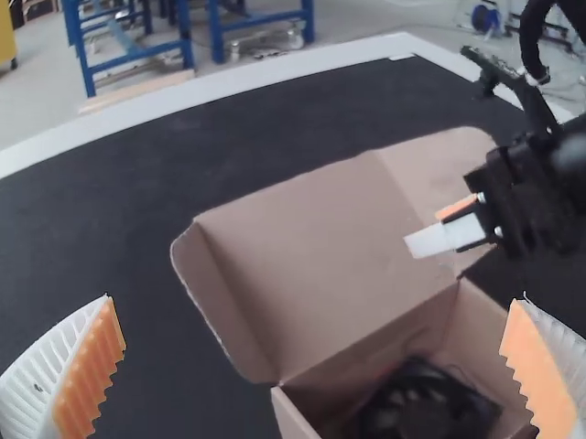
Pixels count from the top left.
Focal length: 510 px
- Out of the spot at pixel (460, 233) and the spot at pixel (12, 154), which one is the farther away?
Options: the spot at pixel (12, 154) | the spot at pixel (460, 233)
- the spot at pixel (12, 154)
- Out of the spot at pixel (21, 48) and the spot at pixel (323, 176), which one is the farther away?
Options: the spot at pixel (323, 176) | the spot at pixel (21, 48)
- the spot at pixel (21, 48)
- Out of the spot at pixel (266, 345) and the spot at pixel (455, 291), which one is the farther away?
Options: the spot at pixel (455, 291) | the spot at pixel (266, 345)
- the spot at pixel (455, 291)
